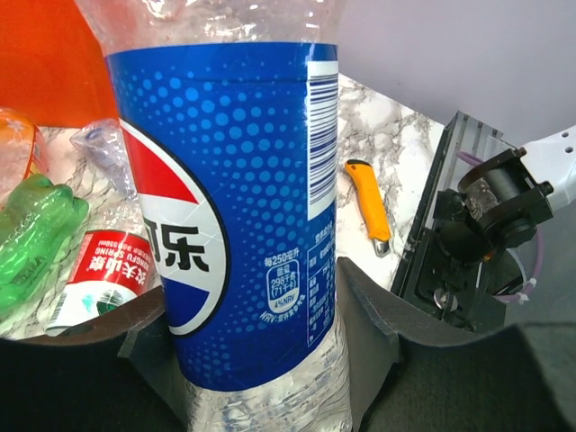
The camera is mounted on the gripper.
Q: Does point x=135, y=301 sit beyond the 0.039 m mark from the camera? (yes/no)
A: yes
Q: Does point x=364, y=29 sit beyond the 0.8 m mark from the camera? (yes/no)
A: no
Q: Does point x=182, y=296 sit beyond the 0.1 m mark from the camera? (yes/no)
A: no
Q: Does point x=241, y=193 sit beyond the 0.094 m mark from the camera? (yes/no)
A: no
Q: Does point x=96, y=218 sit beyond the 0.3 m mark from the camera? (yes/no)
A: yes
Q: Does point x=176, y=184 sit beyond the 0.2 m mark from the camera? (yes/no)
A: no
